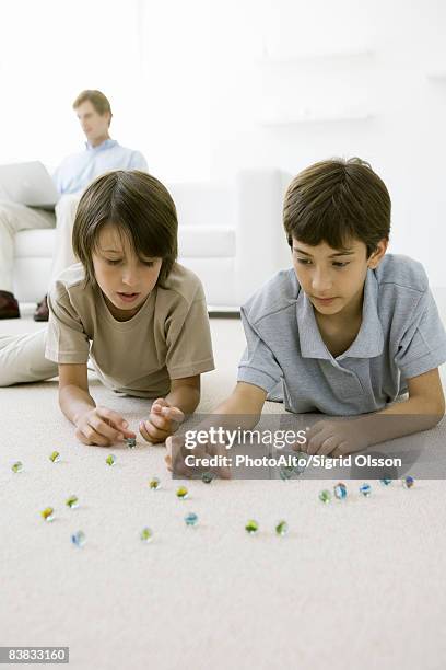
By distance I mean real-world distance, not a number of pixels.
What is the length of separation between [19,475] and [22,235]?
2.38 meters

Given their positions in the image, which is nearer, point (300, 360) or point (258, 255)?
point (300, 360)

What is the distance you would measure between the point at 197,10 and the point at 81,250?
12.4 feet

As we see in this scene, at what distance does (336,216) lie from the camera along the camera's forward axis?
101 cm

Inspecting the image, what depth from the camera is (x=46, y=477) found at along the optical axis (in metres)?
0.94

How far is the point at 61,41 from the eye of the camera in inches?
178

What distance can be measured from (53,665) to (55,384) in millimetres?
1154

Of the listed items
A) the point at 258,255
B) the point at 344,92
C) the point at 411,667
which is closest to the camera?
the point at 411,667

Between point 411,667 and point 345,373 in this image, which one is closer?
point 411,667

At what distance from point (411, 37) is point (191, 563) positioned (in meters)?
3.98

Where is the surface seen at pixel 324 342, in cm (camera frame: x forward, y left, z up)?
(117, -16, -1)

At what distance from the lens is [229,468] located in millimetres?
928

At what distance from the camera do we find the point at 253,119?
443 cm

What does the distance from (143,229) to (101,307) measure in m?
0.21

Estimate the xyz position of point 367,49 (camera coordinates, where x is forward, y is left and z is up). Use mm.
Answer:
(4059, -822, 1616)

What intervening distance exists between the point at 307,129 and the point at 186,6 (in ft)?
3.70

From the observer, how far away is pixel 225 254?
2914mm

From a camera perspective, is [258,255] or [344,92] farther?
[344,92]

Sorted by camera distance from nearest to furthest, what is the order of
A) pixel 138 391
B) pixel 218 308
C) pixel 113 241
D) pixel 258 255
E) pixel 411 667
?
pixel 411 667 → pixel 113 241 → pixel 138 391 → pixel 258 255 → pixel 218 308

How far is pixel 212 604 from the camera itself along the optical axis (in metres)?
0.59

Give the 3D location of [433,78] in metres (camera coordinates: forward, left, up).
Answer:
(4.00, -1.18, 1.44)

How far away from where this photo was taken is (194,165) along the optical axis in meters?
4.66

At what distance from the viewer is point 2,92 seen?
4531mm
